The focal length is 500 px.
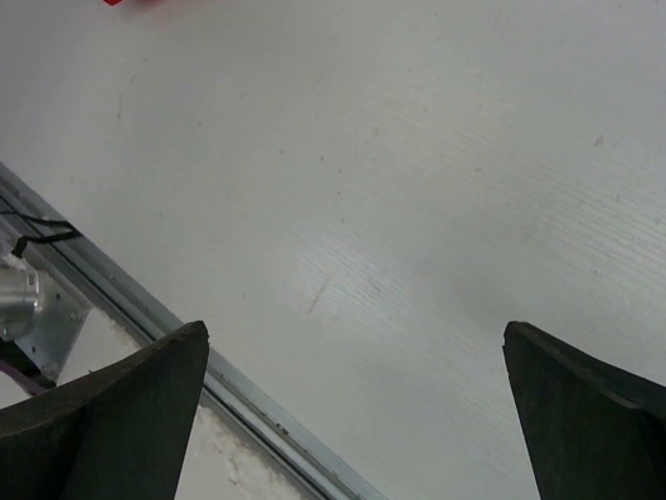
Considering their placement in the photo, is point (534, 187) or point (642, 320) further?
point (534, 187)

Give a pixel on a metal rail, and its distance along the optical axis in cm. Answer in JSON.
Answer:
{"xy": [266, 418], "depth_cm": 37.5}

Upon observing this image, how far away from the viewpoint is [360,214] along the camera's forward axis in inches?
13.68

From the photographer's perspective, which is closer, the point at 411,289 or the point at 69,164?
the point at 411,289

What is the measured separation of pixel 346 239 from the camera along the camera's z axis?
351mm

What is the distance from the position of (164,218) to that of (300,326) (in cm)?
16.0

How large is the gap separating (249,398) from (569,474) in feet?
1.021

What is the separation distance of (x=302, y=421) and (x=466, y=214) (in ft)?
0.616

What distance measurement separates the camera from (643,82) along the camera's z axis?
0.274 m

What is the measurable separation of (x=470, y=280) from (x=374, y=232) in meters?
0.073

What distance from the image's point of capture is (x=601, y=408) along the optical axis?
0.283ft

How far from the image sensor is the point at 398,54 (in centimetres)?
34.3

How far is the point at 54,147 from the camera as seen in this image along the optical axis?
50.0 cm

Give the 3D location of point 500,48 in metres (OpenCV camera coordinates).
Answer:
(0.107, -0.129, 0.312)

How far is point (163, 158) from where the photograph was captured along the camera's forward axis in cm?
43.5

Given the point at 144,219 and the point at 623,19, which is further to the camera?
the point at 144,219

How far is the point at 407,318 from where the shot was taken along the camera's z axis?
12.93 inches

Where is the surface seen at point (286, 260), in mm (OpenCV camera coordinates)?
(-34, 8, 373)
